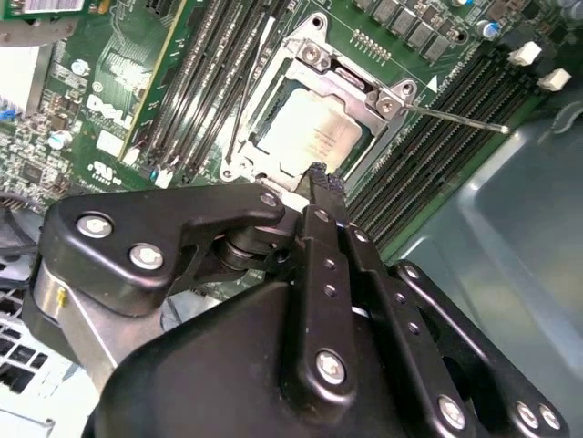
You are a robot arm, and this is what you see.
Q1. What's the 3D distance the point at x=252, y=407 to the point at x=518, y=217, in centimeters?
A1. about 16.2 cm

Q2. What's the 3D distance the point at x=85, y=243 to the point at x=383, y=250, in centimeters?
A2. about 19.7 cm

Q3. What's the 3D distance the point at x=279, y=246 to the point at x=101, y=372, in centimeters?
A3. about 6.0 cm

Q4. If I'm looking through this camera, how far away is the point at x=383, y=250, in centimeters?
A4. about 23.5 cm

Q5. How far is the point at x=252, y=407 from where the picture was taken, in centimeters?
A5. about 5.7 cm

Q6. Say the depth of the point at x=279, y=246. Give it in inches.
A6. about 4.4 in

